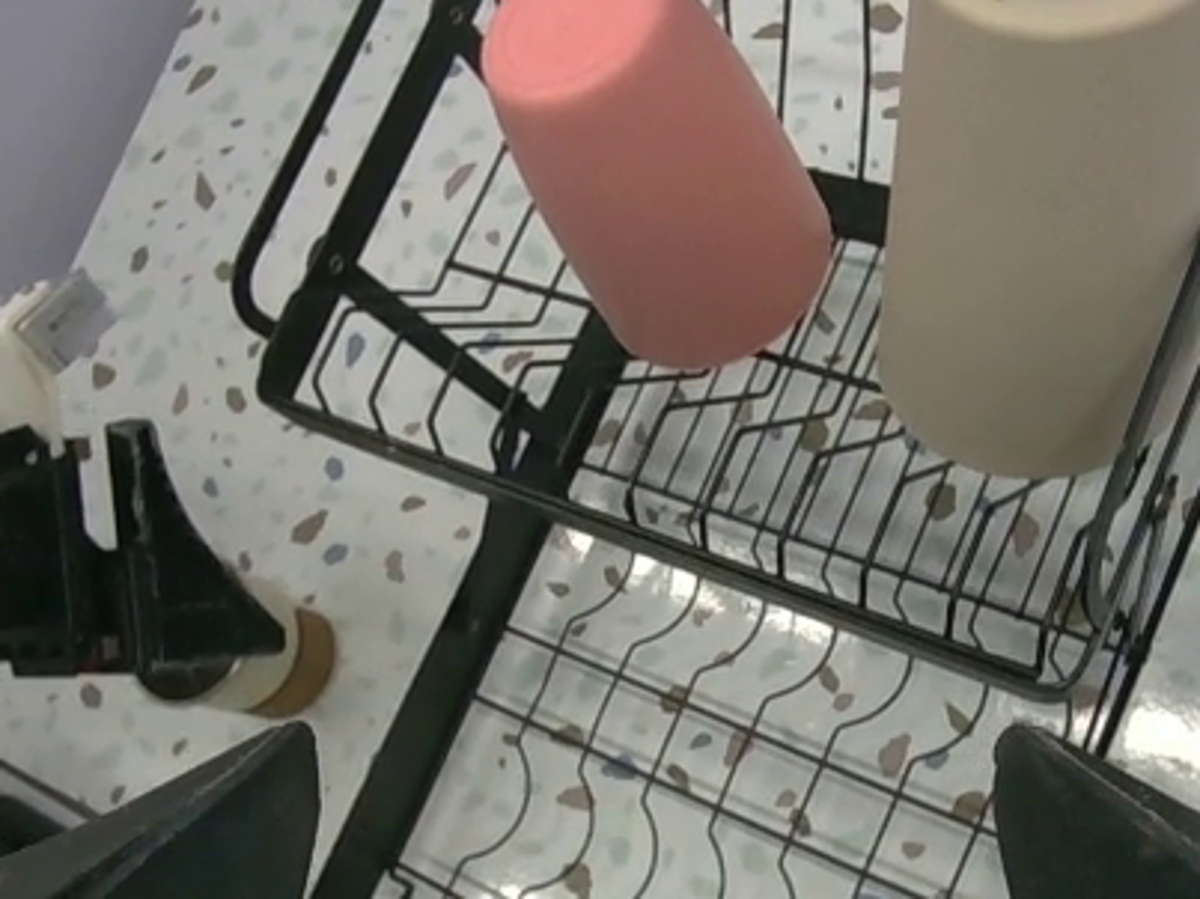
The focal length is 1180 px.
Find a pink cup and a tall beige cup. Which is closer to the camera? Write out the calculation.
Pink cup: at (671, 186), depth ≈ 29.8 cm
Tall beige cup: at (1073, 1), depth ≈ 21.0 cm
Comparison: 21.0 < 29.8
Closer to the camera: tall beige cup
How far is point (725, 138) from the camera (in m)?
0.301
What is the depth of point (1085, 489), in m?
0.519
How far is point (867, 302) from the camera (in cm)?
57.8
